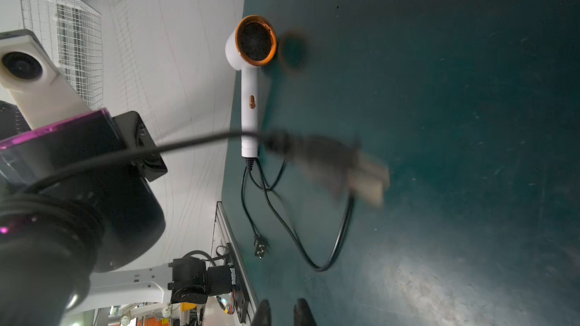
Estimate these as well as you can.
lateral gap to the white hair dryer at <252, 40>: 50 millimeters to the left
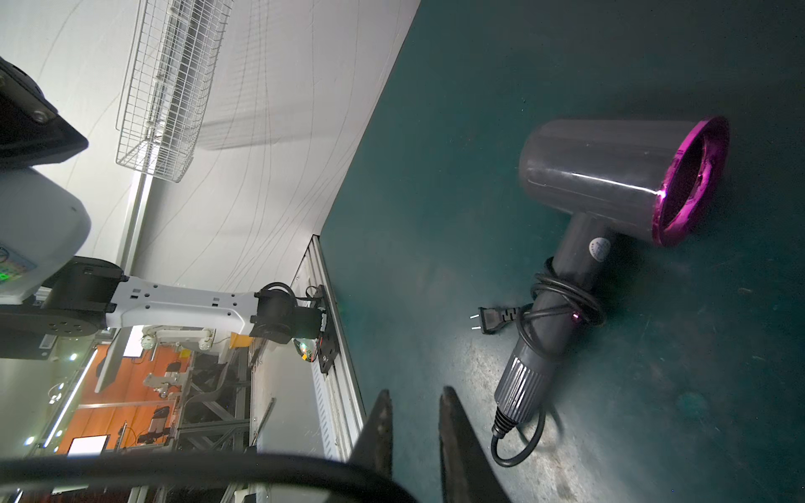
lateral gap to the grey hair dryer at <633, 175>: 140 millimeters to the right
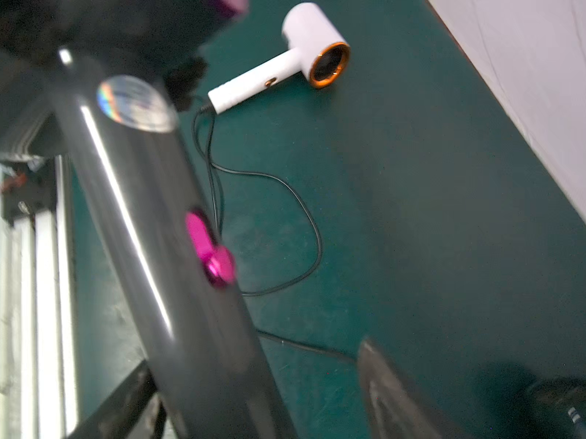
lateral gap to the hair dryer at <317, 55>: 79 millimeters to the right
